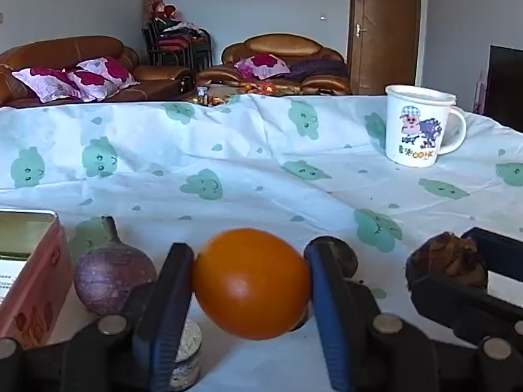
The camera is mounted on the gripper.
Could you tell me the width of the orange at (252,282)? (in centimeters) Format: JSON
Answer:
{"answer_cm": 3.6}
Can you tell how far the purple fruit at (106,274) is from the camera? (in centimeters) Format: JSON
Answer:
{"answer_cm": 18.9}
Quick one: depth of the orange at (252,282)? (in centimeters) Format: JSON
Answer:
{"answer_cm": 10.1}
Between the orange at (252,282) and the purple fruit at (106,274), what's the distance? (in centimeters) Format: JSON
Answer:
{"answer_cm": 12.3}
